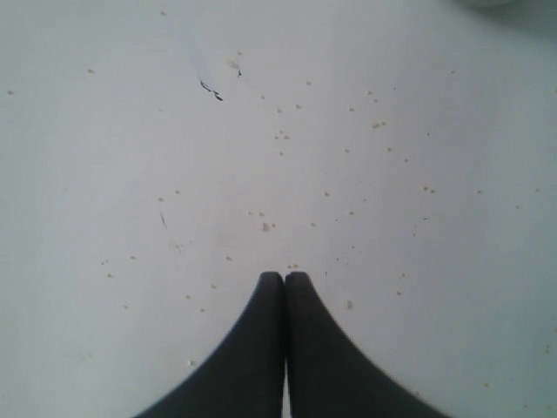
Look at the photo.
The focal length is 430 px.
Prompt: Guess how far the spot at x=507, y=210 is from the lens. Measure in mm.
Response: about 234 mm

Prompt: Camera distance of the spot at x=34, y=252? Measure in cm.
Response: about 21.2 cm

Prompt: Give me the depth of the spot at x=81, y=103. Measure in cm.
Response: about 21.2 cm

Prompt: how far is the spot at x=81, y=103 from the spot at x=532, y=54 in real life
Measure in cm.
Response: about 23.5 cm

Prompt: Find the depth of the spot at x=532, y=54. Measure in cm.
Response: about 23.1 cm

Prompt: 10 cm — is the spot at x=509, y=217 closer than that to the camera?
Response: no

